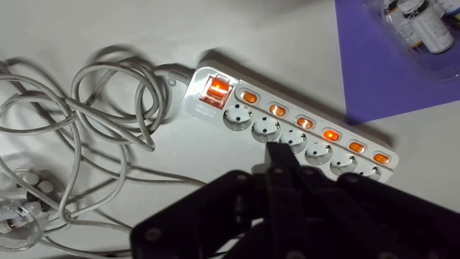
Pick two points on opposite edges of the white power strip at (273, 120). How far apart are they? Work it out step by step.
Physical size ≈ 31.1 cm
Opposite edges: (190, 82), (391, 174)
Apparent size = √((391 − 190)² + (174 − 82)²) = 221 px
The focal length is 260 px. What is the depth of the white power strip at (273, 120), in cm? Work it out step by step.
Distance = focal length × physical size ÷ apparent size = 260 × 31.1 ÷ 221 = 36.6 cm
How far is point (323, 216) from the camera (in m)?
0.098
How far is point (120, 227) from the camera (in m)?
0.493
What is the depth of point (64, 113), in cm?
37.4
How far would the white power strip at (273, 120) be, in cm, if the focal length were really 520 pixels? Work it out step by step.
Distance = focal length × physical size ÷ apparent size = 520 × 31.1 ÷ 221 = 73.2 cm
